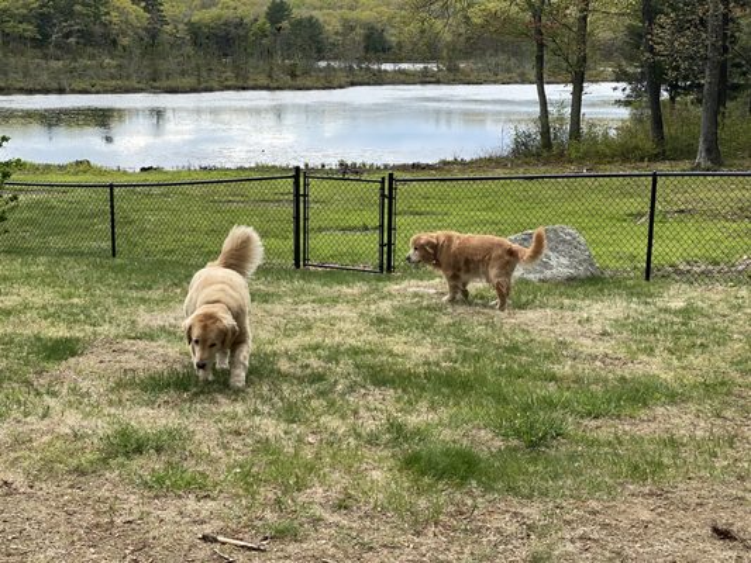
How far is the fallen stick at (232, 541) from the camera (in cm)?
383.4
